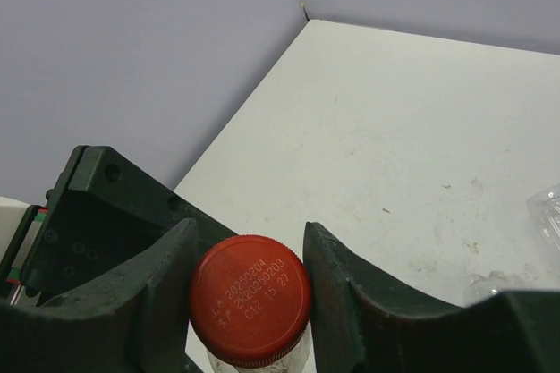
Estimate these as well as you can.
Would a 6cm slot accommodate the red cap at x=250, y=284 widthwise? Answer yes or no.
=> Yes
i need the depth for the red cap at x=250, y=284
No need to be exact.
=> ~12cm
